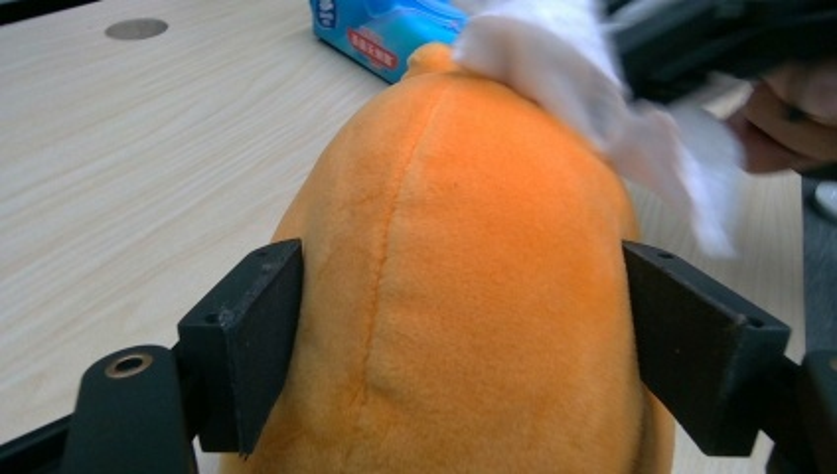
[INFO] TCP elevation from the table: 75 mm
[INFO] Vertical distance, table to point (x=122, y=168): 0 mm
